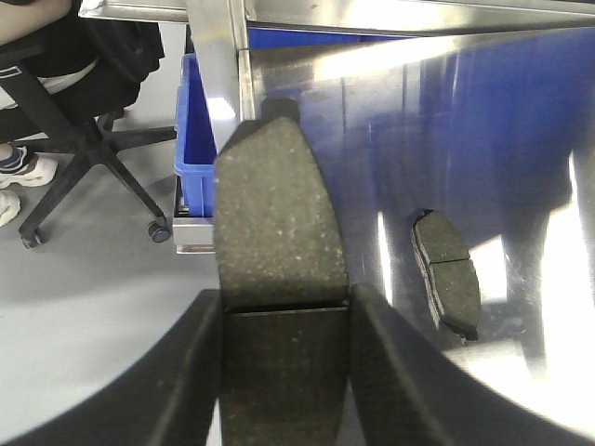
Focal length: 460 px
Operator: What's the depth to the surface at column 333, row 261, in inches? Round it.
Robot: 5 in.
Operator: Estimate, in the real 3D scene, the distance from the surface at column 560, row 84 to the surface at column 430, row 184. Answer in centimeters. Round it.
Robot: 23 cm.
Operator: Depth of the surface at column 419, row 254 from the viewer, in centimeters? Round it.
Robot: 37 cm.
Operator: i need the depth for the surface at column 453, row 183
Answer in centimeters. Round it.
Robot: 42 cm.
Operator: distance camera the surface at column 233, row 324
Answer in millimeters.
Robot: 113 mm.
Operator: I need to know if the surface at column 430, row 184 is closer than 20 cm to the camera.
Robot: No.
